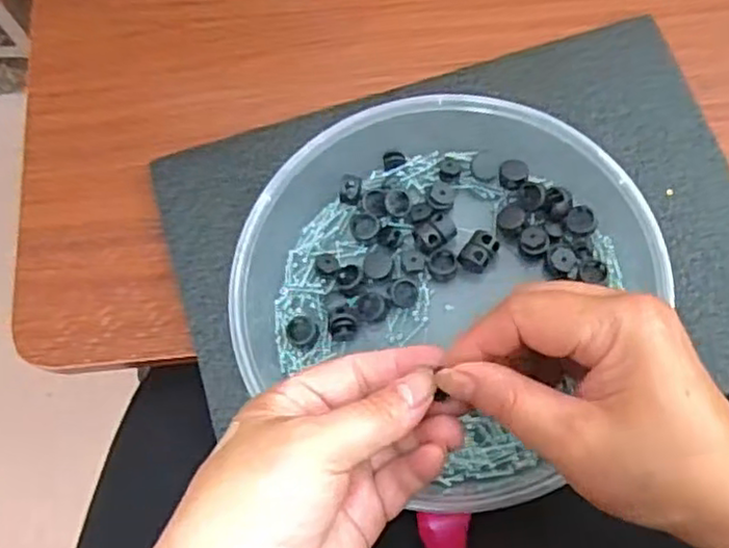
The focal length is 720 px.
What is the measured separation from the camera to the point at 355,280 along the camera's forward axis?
0.415 metres

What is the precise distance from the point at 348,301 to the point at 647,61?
0.260 m

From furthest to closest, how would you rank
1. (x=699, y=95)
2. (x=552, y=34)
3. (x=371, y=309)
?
(x=552, y=34), (x=699, y=95), (x=371, y=309)

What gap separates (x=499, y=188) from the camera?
435 mm

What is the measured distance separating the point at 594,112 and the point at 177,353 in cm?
30.1

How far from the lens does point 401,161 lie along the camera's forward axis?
447 millimetres

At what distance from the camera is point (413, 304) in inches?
16.14

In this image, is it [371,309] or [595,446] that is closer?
[595,446]

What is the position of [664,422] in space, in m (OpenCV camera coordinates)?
(0.101, 0.050, 0.231)

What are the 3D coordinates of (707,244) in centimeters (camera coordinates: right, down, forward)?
(20.4, -1.7, 41.6)

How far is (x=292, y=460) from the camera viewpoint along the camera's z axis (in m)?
0.242

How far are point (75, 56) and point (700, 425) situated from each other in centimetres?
47.2

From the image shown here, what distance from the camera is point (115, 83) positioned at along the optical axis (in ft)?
1.693

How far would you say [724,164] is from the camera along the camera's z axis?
0.441m

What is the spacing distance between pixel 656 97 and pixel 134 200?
34.5cm

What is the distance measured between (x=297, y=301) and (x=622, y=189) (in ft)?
0.634

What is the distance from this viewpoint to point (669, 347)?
23.7 cm

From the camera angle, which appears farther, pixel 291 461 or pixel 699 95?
pixel 699 95

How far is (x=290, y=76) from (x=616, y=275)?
0.880 feet

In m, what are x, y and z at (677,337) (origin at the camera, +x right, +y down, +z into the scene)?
(0.109, 0.022, 0.240)

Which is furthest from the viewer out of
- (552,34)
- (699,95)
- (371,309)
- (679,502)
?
(552,34)

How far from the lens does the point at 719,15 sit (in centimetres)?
49.7

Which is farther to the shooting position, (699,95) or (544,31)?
(544,31)
